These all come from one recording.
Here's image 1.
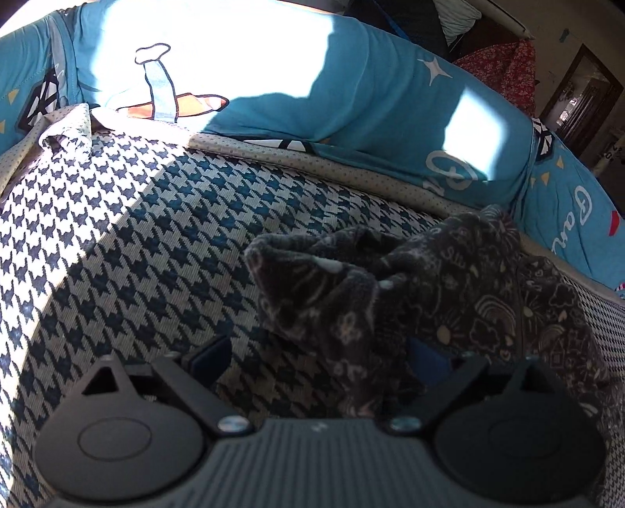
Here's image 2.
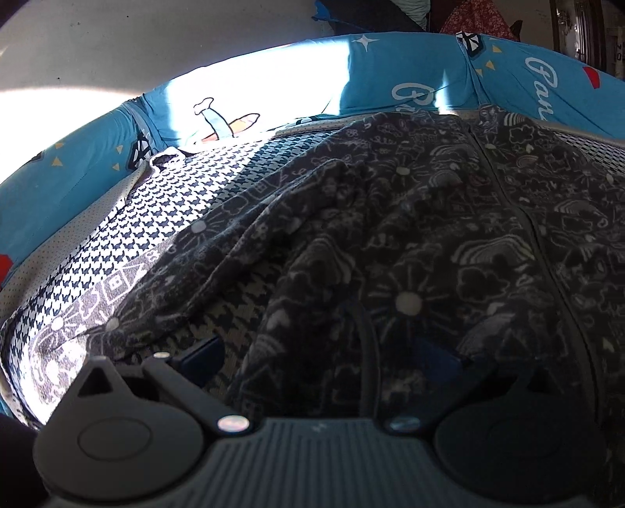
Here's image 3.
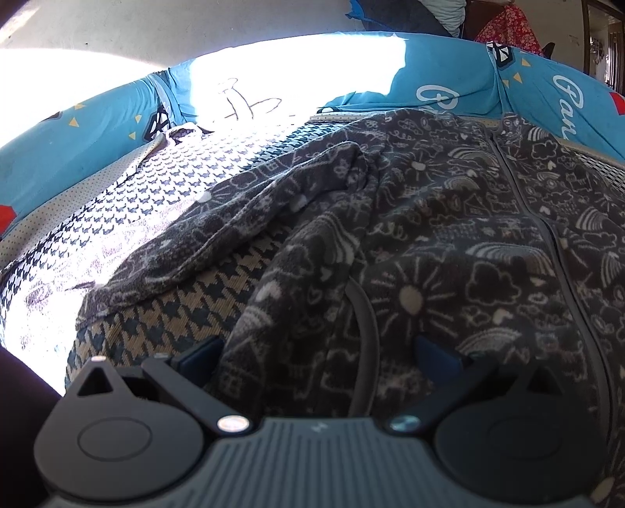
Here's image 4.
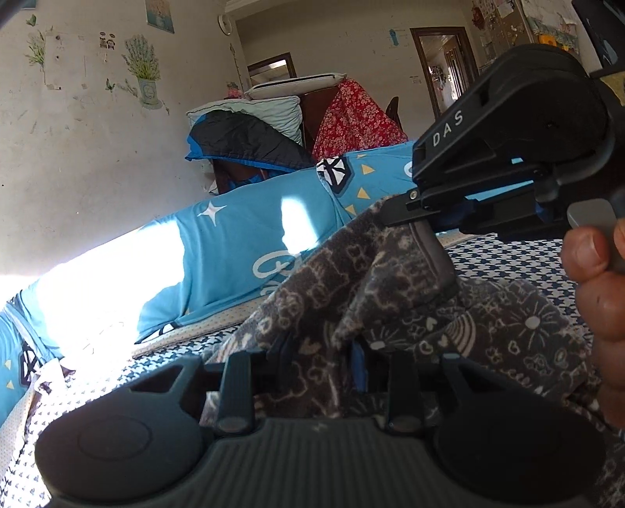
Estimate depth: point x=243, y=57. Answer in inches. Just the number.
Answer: 94.0
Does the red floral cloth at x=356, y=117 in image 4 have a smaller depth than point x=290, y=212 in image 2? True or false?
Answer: False.
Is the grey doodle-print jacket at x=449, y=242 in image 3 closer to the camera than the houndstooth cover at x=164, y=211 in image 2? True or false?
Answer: True.
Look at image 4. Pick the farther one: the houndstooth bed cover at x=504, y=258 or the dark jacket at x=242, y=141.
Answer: dark jacket
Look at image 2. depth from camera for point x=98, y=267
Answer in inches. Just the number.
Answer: 10.5
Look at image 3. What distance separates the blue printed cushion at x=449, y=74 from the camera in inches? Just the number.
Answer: 15.6
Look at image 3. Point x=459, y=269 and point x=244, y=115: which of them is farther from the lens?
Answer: point x=244, y=115
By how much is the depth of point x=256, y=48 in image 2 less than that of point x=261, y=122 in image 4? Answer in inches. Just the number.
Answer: 9.1
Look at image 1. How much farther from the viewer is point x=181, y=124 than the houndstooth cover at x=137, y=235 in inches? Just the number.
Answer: 3.6
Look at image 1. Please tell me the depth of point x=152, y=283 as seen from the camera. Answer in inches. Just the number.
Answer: 7.1
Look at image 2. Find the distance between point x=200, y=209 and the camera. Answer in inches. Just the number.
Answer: 12.9
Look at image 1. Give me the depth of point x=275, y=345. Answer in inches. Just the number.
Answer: 7.3
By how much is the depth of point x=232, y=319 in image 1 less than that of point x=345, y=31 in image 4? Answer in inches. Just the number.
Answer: 107.5
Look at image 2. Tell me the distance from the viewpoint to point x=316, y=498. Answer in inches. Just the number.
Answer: 1.6
